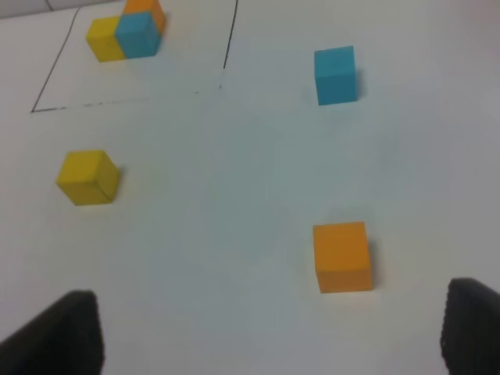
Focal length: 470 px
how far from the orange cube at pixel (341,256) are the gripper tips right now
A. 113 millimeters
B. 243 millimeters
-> B
